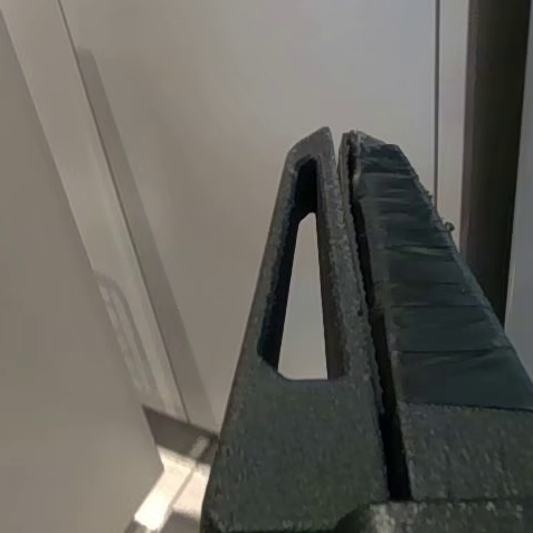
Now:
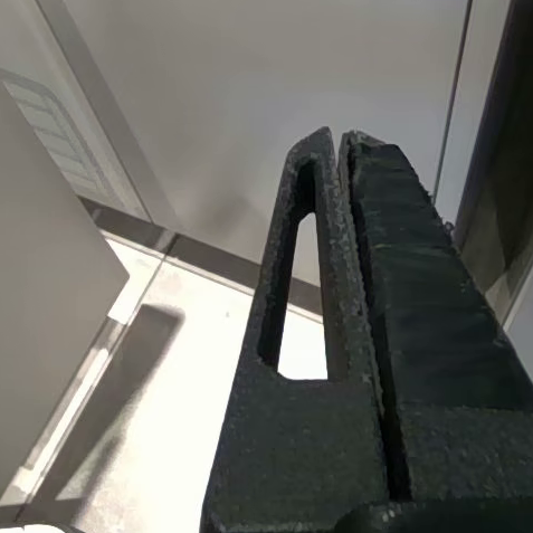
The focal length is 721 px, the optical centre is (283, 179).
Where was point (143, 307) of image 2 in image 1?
[173, 514]
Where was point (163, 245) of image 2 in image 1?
[196, 453]
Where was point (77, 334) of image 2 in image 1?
[112, 523]
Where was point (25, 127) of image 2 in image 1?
[98, 301]
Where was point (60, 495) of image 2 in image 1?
out of view
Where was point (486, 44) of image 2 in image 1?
[452, 203]
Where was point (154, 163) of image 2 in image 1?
[197, 350]
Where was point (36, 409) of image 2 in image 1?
out of view
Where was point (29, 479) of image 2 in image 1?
out of view
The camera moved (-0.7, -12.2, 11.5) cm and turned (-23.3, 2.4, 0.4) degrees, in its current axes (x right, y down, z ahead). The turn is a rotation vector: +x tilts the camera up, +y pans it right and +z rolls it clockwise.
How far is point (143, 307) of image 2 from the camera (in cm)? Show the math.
Same point in image 1: (173, 514)
Lens distortion: small
Corrected for the turn = (173, 514) rotated by (23.3, -2.4, -0.4) degrees = (154, 201)
Parallax in y = 201 − 307 = -106 px
Pixels from centre = 201 − 179 = 22 px
Depth = (focal length × move down − pixels from centre × move ahead) / parallax = (721 × (-12.2) − 22 × 11.5) / (-106) = (-8796.2 − 253) / (-106) = -9049.2 / (-106) = 85.4 cm
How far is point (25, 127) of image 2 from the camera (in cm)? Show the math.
Same point in image 1: (98, 301)
Lens distortion: small
Corrected for the turn = (98, 301) rotated by (23.3, -2.4, -0.4) degrees = (62, 4)
Parallax in y = 4 − 127 = -123 px
Pixels from centre = 4 − 179 = -175 px
Depth = (focal length × move down − pixels from centre × move ahead) / parallax = (721 × (-12.2) − (-175) × 11.5) / (-123) = (-8796.2 − (-2012.5)) / (-123) = -6783.7 / (-123) = 55.2 cm
